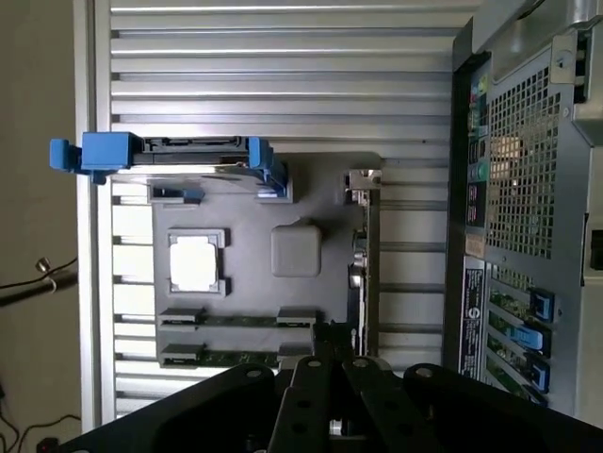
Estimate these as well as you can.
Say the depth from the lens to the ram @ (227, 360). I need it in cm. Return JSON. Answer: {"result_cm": 34.7}
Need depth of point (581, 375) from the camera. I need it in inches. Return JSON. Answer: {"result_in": 7.2}
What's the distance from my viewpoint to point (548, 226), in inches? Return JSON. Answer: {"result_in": 8.2}
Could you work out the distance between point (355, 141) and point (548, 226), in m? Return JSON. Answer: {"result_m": 0.185}
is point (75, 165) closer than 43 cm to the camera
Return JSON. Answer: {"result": true}
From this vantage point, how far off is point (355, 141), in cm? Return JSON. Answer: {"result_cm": 34.7}
